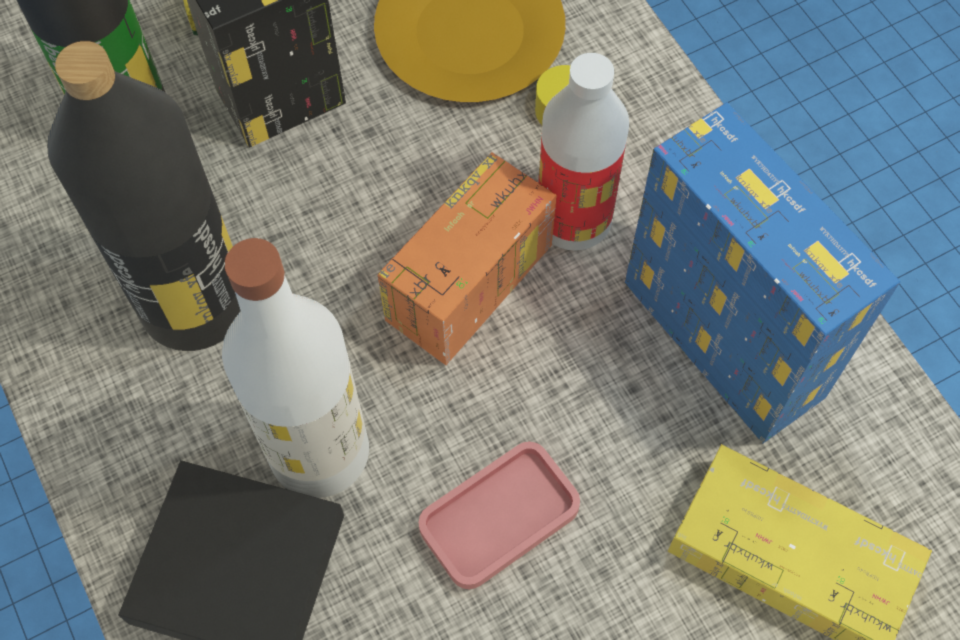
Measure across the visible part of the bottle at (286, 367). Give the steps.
Real span ≈ 7.2 cm
Endpoints: (230, 381), (346, 353)
Span in pixels = sqrt((346 - 230)^2 + (381 - 353)^2) = 119 px
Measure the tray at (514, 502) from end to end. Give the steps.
Real span ≈ 11.1 cm
Endpoints: (437, 557), (560, 470)
Span in pixels = sqrt((560 - 437)^2 + (557 - 470)^2) = 151 px
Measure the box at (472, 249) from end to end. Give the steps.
Real span ≈ 15.5 cm
Endpoints: (401, 331), (534, 180)
Span in pixels = sqrt((534 - 401)^2 + (331 - 180)^2) = 201 px
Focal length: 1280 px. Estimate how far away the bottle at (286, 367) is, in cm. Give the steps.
Depth = focal length * real span / span in pixels = 1280 * 7.2 / 119 = 77.4 cm
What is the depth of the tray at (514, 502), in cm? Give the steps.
Depth = focal length * real span / span in pixels = 1280 * 11.1 / 151 = 94.1 cm
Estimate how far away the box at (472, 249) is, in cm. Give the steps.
Depth = focal length * real span / span in pixels = 1280 * 15.5 / 201 = 98.7 cm
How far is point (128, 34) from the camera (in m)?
0.965
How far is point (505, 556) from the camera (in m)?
0.912
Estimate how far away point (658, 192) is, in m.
0.874
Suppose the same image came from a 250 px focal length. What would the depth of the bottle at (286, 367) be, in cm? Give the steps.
Depth = focal length * real span / span in pixels = 250 * 7.2 / 119 = 15.1 cm
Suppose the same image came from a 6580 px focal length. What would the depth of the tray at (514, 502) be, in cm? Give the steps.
Depth = focal length * real span / span in pixels = 6580 * 11.1 / 151 = 483.7 cm
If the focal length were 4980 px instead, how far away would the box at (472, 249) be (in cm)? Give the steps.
Depth = focal length * real span / span in pixels = 4980 * 15.5 / 201 = 384.0 cm
